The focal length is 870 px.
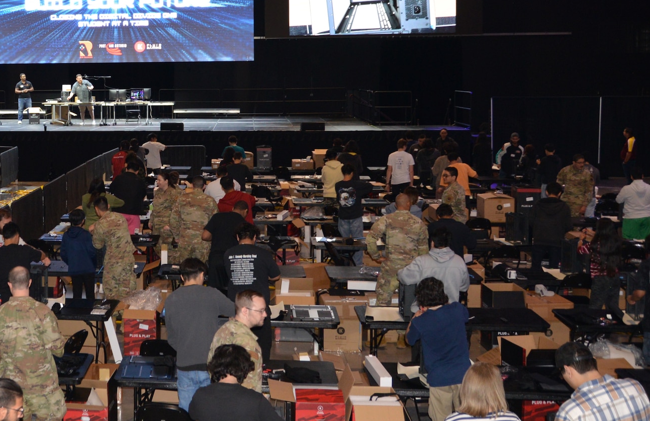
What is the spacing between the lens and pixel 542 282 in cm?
928

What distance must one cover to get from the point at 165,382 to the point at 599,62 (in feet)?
66.8

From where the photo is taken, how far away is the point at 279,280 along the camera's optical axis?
32.9 feet

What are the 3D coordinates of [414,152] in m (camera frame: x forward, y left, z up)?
(16.74, -1.70, 1.12)

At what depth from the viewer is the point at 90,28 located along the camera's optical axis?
21.6 metres

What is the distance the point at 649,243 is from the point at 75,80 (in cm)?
2153

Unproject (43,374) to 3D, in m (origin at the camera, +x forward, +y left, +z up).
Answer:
(5.67, 1.84, -1.08)

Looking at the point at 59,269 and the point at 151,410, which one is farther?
the point at 59,269

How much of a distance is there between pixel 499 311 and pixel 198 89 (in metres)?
19.8

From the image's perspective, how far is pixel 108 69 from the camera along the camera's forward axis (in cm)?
2616

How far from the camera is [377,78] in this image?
86.8 ft

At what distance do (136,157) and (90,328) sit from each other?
189 inches

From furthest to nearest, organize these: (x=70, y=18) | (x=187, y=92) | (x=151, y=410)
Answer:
(x=187, y=92), (x=70, y=18), (x=151, y=410)

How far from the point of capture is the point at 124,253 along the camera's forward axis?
28.7 feet

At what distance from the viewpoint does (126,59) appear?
21.6 metres

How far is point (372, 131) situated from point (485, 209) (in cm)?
745

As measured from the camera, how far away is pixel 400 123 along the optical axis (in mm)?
23826

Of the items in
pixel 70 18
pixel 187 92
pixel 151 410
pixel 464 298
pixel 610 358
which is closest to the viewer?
pixel 151 410

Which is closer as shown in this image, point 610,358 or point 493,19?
point 610,358

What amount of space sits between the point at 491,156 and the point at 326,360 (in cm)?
1426

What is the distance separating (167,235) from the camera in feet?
34.7

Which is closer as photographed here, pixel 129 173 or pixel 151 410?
pixel 151 410

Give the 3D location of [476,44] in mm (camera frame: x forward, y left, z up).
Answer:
(22983, -3973, 4351)
